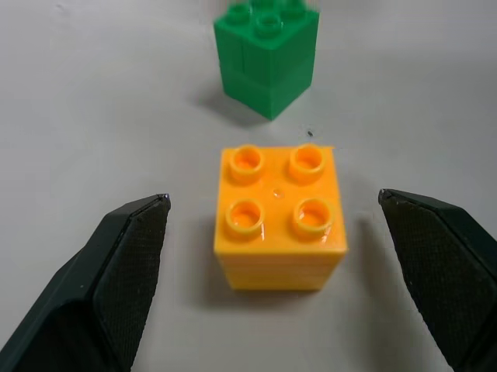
1. Does the orange-yellow cube located at (279, 229) measure less than 2 centimetres from side to side?
No.
2. How far is the orange-yellow cube located at (279, 229) from me, looking through this camera in centimeters? Leave out the unit.
7.7
3. If I drew a straight line from the green cube located at (267, 54) to the orange-yellow cube located at (279, 229), how long would it be in centimeters? Leave out the unit.
6.9
